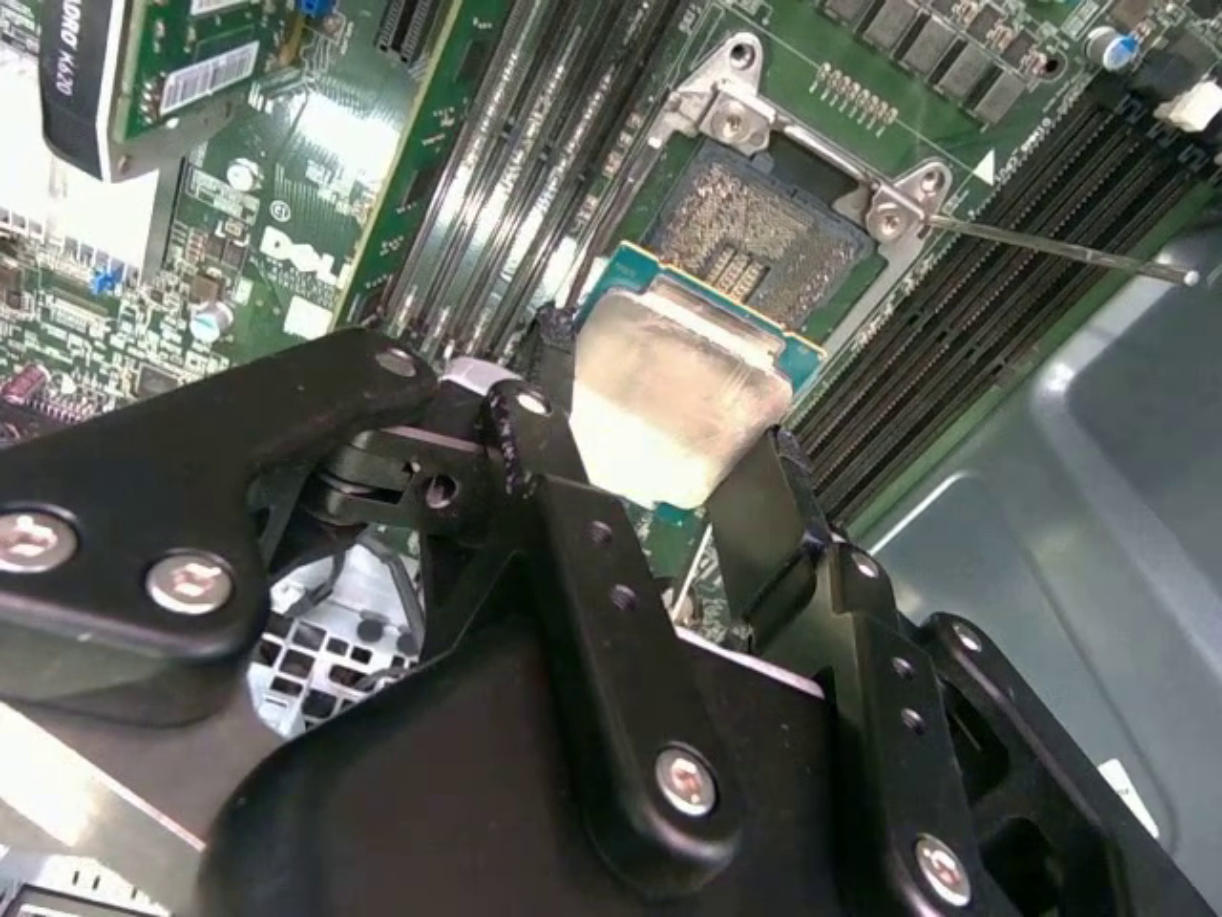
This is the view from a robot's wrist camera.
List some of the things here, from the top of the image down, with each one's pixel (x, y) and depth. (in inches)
1. green motherboard: [434, 174]; 7.0 in
2. black memory slot: [1106, 176]; 7.1 in
3. metal CPU socket: [764, 241]; 7.5 in

